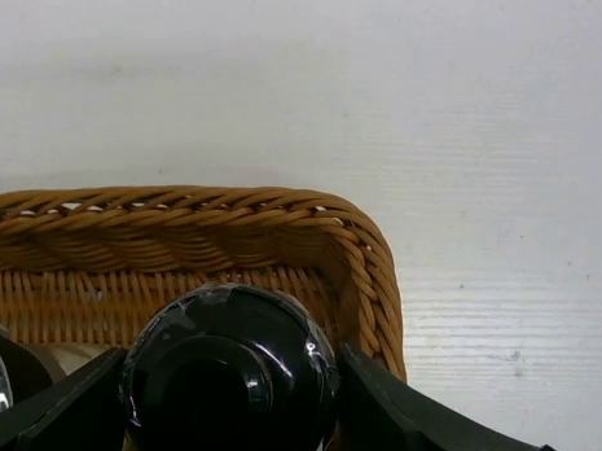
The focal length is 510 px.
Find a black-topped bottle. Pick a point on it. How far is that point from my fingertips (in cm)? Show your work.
Where the fingertips would meet: at (232, 358), depth ≈ 14.9 cm
Black-topped bottle: at (228, 386), depth ≈ 11.5 cm
Forward = object depth - fingertip depth = 11.5 - 14.9 = -3.4 cm
Right of the fingertips ≈ 0.0 cm
Down from the fingertips ≈ 0.2 cm
Total distance = √(forward² + right² + down²) = √((-3.4)² + 0.0² + 0.2²) = 3.4 cm
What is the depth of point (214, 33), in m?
0.29
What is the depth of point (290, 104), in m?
0.28
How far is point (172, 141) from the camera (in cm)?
28.2
